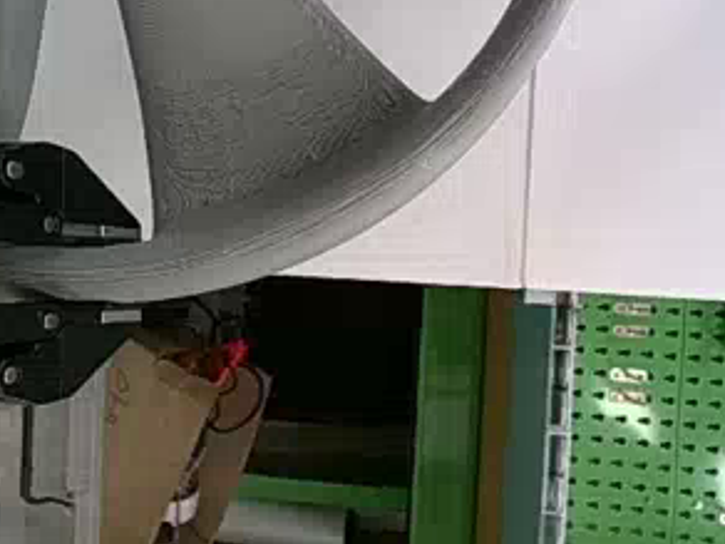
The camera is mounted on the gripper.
Camera-to-pixel 331,411 range? Measure in centimetres. Digits only.
129
distance from camera to pixel 703,388? Measure in centimetres. Digits only.
117
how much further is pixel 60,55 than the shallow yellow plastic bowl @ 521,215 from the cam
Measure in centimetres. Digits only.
not in the image
Depth reading at the wheel @ 324,199? Measure in centimetres. Digits only.
13
